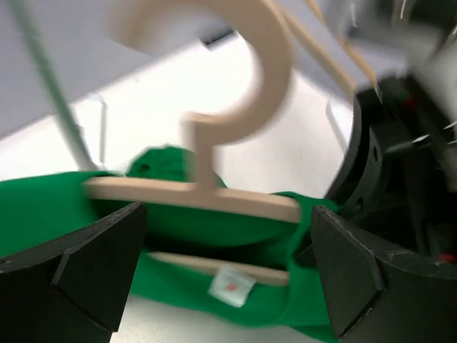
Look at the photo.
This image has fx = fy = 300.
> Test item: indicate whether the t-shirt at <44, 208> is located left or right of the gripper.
Left, no doubt.
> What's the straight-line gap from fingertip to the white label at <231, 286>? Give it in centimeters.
Approximately 10.8 cm.
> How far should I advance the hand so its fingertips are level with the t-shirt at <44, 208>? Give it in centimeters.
About 2.2 cm along the axis.
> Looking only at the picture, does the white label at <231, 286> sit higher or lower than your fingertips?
In the picture, the white label at <231, 286> appears lower than the fingertips.
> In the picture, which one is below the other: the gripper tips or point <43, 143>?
The gripper tips appear below point <43, 143> in the picture.
